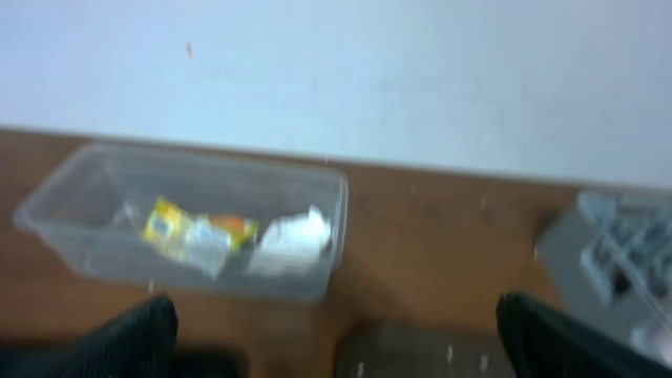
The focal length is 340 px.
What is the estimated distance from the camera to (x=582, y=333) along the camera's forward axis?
0.07 meters

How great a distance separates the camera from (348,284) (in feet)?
1.37

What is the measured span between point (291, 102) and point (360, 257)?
0.836 feet

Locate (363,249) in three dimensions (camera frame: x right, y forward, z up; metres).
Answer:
(0.034, 0.460, -0.080)

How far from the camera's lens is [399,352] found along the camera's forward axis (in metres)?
0.36

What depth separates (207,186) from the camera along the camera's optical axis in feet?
1.47

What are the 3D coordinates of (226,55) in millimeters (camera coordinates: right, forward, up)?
(-156, 472, 188)

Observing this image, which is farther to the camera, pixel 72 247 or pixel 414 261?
pixel 414 261

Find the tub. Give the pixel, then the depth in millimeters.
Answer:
[63,205], 364 millimeters

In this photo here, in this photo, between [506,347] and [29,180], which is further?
[29,180]

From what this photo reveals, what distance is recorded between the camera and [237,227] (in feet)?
1.40

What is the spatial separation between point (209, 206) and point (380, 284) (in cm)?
25.3

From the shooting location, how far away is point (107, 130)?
56.2 cm

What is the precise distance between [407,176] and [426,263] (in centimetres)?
17.3

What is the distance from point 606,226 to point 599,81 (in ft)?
0.69

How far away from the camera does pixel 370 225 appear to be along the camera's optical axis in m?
0.49

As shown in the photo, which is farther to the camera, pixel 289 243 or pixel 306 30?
pixel 306 30

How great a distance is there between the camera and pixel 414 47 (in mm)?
463
